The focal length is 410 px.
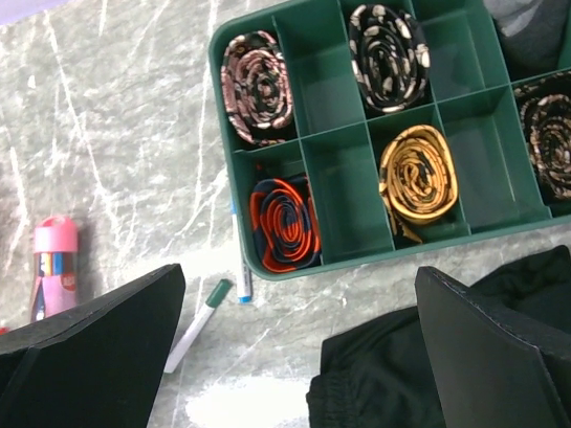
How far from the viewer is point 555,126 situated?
325mm

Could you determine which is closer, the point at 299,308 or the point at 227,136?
the point at 227,136

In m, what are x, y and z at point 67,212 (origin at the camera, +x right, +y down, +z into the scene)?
(-0.260, -0.001, 0.508)

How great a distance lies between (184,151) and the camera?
473 millimetres

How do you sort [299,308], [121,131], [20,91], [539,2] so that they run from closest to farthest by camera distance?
[539,2], [299,308], [121,131], [20,91]

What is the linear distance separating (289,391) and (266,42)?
0.342m

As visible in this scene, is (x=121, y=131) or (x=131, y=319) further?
(x=121, y=131)

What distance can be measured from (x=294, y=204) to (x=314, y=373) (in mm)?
172

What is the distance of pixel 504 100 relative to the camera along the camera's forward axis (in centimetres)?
34.0

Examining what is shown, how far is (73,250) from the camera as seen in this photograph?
47.6 centimetres

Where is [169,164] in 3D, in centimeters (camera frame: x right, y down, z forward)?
(-13.1, -5.5, 47.6)

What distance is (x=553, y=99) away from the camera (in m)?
0.316

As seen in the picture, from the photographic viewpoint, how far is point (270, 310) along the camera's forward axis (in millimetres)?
427

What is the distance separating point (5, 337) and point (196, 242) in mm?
372

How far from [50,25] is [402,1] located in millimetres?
441

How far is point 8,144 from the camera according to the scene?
54.2cm

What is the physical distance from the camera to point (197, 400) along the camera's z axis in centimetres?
43.9
